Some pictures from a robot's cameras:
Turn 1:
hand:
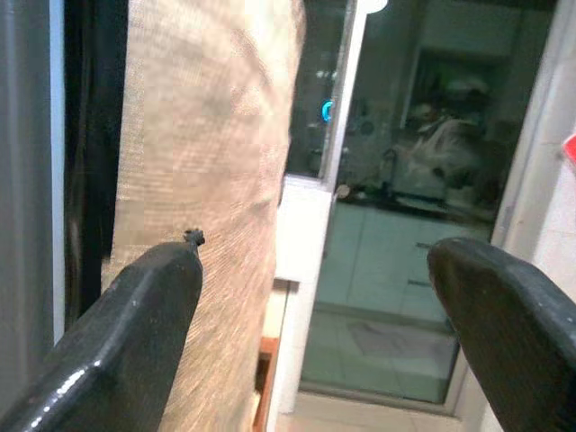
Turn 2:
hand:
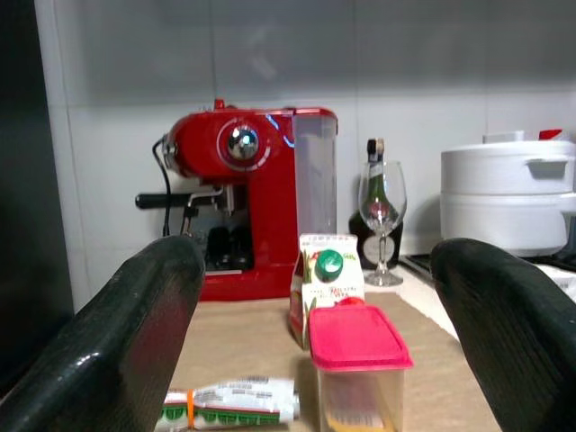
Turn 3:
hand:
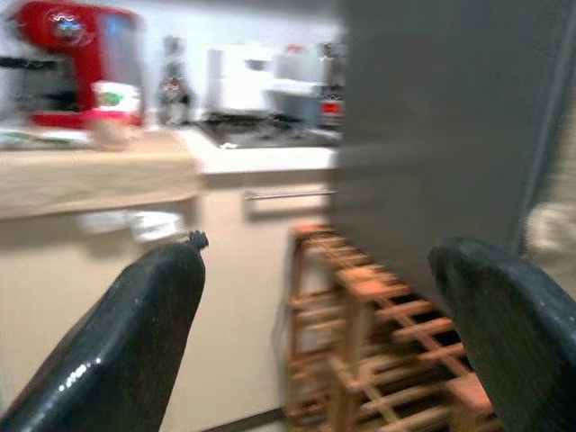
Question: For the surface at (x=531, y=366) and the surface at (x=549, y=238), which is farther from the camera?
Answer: From the camera's viewpoint, the farther of the surface at (x=531, y=366) and the surface at (x=549, y=238) is the surface at (x=549, y=238).

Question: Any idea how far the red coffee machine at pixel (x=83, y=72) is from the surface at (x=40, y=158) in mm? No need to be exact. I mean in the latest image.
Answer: The distance separating the red coffee machine at pixel (x=83, y=72) and the surface at (x=40, y=158) is roughly 394 millimeters.

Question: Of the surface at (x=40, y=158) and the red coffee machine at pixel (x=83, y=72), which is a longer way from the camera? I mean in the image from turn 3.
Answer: Of the surface at (x=40, y=158) and the red coffee machine at pixel (x=83, y=72), the one with the larger depth is the red coffee machine at pixel (x=83, y=72).

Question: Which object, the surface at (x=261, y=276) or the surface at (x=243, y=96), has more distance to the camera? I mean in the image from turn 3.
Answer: Given the surface at (x=261, y=276) and the surface at (x=243, y=96), the farther one from the lens is the surface at (x=243, y=96).

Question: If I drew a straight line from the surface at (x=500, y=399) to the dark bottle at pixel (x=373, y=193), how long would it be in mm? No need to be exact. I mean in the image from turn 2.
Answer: The dark bottle at pixel (x=373, y=193) lies at a distance from the surface at (x=500, y=399) of about 574 millimeters.

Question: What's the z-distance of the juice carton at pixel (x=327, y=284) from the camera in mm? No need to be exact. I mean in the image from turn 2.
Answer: The camera is separated from the juice carton at pixel (x=327, y=284) by 375 millimeters.

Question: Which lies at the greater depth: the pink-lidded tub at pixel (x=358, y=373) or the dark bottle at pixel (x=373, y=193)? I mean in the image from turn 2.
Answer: Between the pink-lidded tub at pixel (x=358, y=373) and the dark bottle at pixel (x=373, y=193), the greater distance from the camera belongs to the dark bottle.

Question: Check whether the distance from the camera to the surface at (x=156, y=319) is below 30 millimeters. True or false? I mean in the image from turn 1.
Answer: false

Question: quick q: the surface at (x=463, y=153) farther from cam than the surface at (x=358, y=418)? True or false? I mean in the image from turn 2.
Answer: true

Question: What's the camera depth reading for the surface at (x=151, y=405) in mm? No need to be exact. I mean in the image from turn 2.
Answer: From where the picture was taken, the surface at (x=151, y=405) is about 70 millimeters away.

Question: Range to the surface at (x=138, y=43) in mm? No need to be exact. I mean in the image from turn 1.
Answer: The surface at (x=138, y=43) is at a depth of 97 millimeters.

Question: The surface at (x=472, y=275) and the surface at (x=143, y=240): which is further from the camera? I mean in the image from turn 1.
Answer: Of the surface at (x=472, y=275) and the surface at (x=143, y=240), the more distant from the viewpoint is the surface at (x=143, y=240).

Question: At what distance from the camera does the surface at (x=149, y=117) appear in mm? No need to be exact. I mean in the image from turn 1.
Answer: The depth at the surface at (x=149, y=117) is 103 millimeters.

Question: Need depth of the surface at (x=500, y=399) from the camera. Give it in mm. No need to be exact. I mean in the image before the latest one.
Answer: The surface at (x=500, y=399) has a depth from the camera of 72 millimeters.

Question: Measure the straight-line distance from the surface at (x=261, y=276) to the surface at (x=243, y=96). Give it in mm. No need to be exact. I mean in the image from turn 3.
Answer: The real-world distance between the surface at (x=261, y=276) and the surface at (x=243, y=96) is approximately 483 millimeters.

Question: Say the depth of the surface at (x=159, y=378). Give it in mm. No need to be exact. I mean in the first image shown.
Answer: The estimated depth of the surface at (x=159, y=378) from the camera is 73 millimeters.

